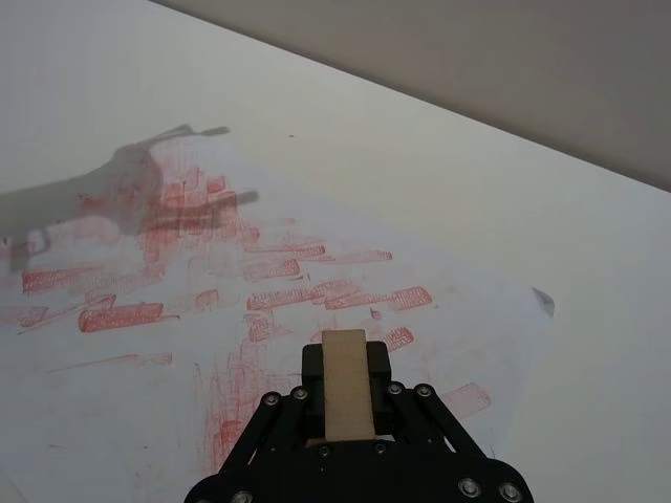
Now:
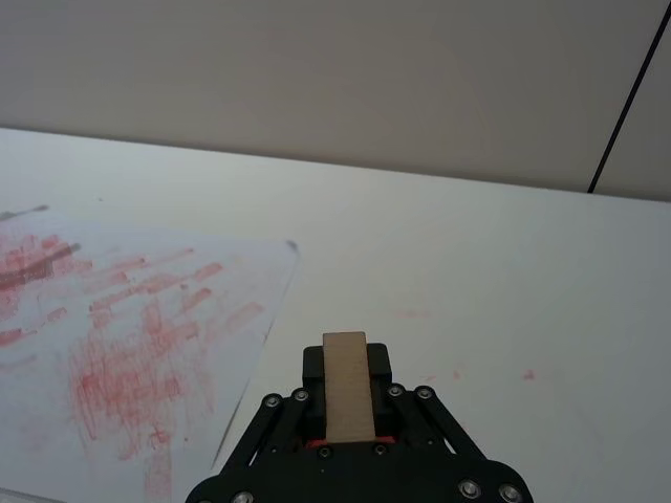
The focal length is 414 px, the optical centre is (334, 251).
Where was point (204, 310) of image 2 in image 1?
[401, 368]
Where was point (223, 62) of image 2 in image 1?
out of view
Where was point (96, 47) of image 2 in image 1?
out of view
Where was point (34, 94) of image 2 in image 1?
out of view
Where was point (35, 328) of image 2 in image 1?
[178, 311]
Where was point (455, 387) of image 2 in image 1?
out of view
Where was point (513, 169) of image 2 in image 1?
out of view
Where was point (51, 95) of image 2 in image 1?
out of view
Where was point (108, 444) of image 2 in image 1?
out of view
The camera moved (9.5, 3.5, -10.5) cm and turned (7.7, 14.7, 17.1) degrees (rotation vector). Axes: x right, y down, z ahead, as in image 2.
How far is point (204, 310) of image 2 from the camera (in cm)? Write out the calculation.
Same point in image 1: (401, 368)
Lens distortion: small
Without the rotation = (401, 368) rotated by (-7.7, -14.7, -17.1) degrees = (337, 417)
Shift in x = 337 - 204 = 133 px
Pixels from centre = 337 - 334 = 3 px
Depth = (focal length * move right - pixels from centre * move ahead) / shift = (414 * 9.5 - 3 * (-10.5)) / 133 = (3933 - (-31.5)) / 133 = 3964.5 / 133 = 29.8 cm
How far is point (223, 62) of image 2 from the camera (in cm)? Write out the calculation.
Same point in image 1: out of view, so can't triangulate
Depth ≈ 39.7 cm
